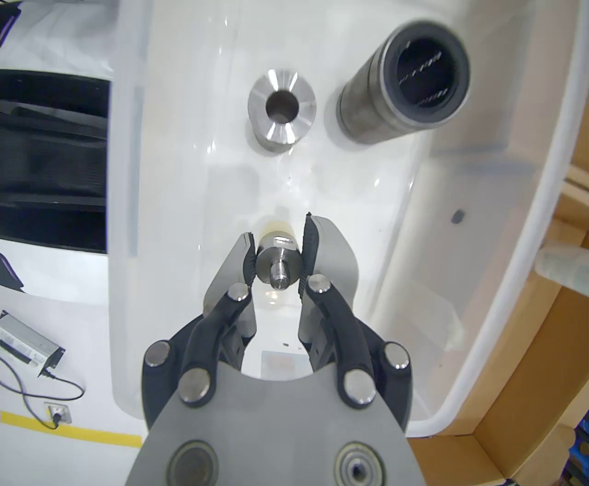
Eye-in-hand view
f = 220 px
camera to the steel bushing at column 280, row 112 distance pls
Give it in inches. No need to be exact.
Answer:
5 inches
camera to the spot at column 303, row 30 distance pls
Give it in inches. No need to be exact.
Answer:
6 inches
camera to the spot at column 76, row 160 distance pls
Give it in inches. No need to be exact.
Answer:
17 inches
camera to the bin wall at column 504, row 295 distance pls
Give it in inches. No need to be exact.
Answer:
4 inches
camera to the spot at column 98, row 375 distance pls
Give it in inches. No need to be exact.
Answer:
36 inches
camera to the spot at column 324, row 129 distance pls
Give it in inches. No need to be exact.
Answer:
7 inches
